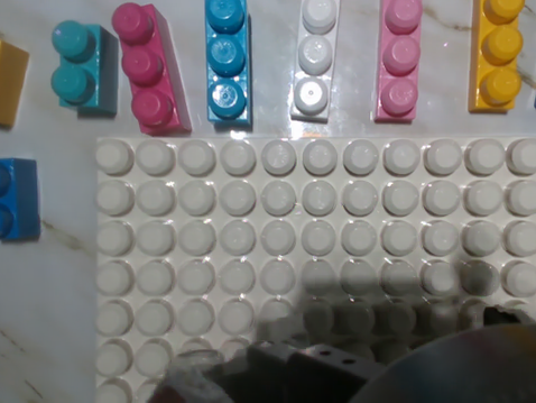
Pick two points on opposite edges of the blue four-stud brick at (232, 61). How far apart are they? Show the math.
Real span ~ 3.2 cm
Edges: (207, 62), (249, 61)
Span in pixels = sqrt((249 - 207)**2 + (62 - 61)**2) = 42 px
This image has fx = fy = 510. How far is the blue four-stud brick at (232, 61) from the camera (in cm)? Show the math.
Distance from the camera = focal length * real span / span in pixels = 510 * 3.2 / 42 = 38.9 cm
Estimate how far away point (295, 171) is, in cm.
40.2
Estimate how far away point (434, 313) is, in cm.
39.7
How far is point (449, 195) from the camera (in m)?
0.391
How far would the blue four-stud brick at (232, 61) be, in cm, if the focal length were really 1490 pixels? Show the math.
Distance from the camera = focal length * real span / span in pixels = 1490 * 3.2 / 42 = 113.5 cm
